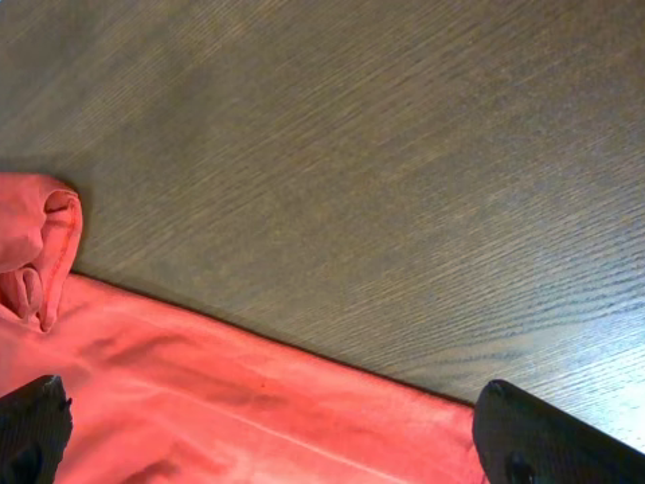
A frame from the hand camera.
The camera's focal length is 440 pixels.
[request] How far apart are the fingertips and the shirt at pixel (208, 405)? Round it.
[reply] roughly 26 centimeters
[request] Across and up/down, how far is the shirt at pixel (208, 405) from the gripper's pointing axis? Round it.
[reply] left 5 centimeters / down 19 centimeters
